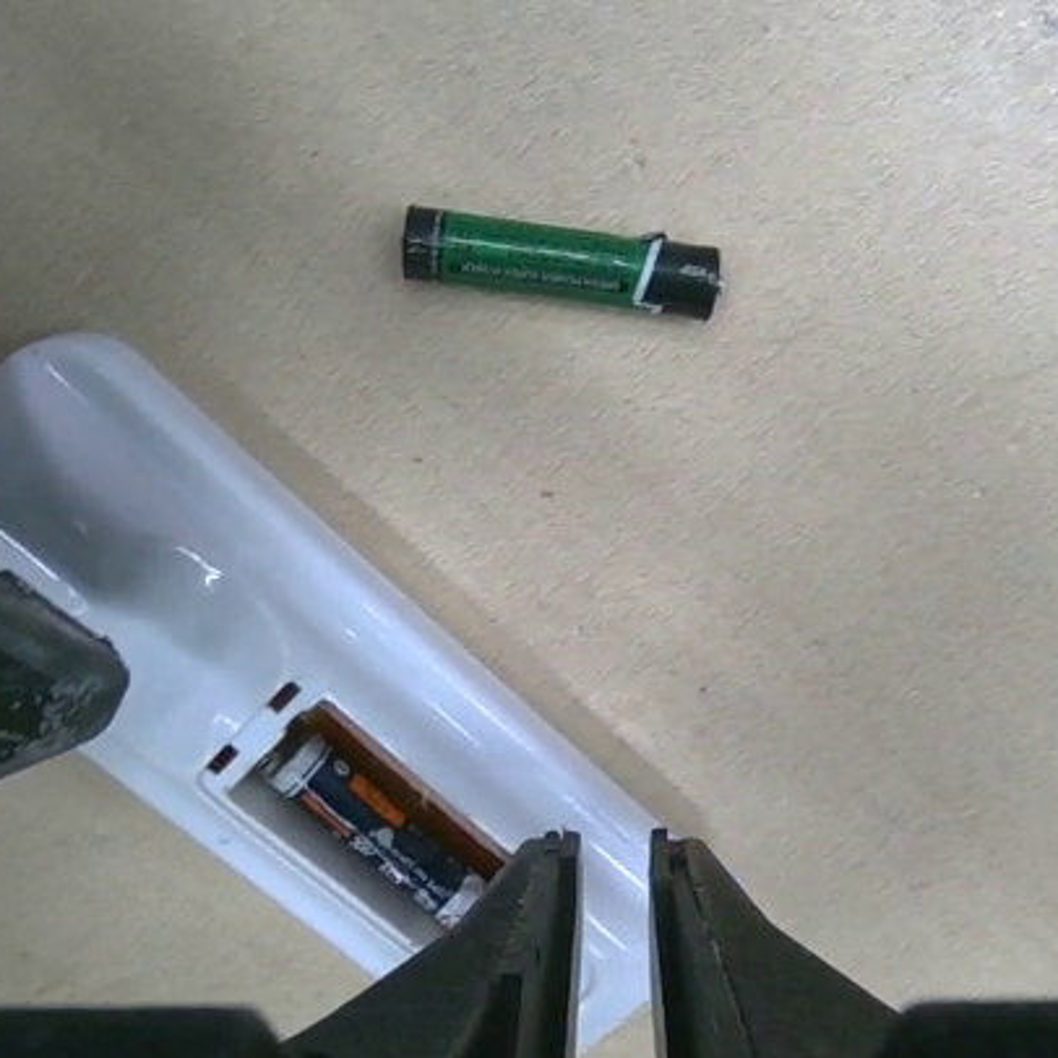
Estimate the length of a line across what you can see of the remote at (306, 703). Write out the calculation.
Physical size ≈ 4.8 cm
Endpoints: (191, 832), (405, 594)
Apparent size = √((405 − 191)² + (832 − 594)²) = 320 px
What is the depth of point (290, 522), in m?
0.158
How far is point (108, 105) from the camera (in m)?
0.150
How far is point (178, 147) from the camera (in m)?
0.152
